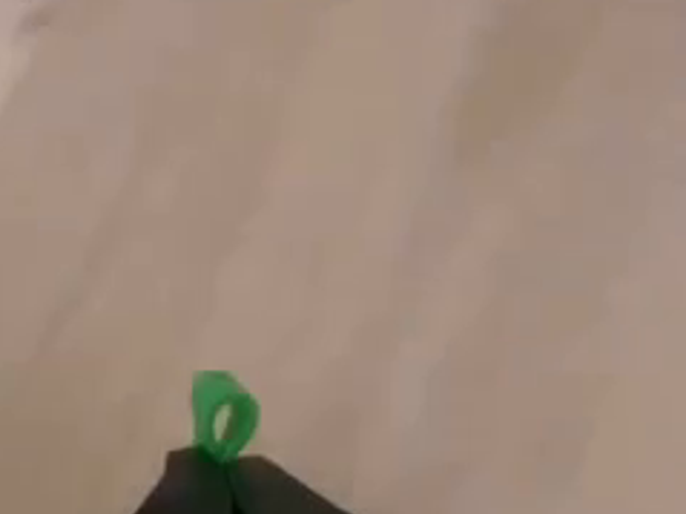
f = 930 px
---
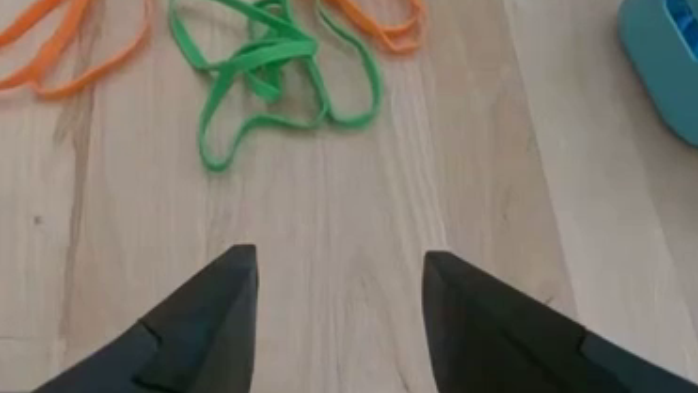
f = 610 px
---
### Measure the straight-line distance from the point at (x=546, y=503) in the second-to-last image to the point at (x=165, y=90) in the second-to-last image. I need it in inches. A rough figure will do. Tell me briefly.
Looks like 4 inches.

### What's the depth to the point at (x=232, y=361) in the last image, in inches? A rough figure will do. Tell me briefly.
Roughly 3 inches from the viewpoint.

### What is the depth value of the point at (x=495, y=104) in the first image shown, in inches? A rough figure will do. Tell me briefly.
That's 7 inches.

